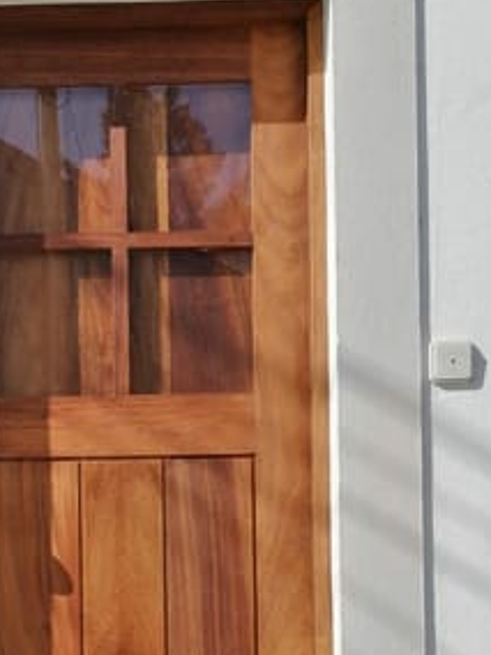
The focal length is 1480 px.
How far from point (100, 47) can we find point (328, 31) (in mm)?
495

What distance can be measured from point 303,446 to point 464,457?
344 millimetres

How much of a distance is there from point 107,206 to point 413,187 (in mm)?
655

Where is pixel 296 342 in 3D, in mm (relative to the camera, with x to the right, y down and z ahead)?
(107, 32, 3168)

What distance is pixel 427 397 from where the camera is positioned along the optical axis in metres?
3.02

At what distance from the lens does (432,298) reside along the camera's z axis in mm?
3037

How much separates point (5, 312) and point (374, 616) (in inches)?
39.9

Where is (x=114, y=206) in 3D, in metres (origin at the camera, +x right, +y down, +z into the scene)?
(-0.28, -0.26, 3.20)

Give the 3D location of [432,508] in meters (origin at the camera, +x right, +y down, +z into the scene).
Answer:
(0.38, 0.36, 3.00)

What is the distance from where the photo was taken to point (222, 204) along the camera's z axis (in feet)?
10.6

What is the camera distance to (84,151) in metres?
3.22

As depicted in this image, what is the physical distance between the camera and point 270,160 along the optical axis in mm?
3203

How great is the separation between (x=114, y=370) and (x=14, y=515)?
38cm

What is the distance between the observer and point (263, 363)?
3.16m

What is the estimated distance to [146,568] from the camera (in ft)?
10.2

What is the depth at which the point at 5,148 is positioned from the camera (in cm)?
321

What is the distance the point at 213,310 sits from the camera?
10.5 feet

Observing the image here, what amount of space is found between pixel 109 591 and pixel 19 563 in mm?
202
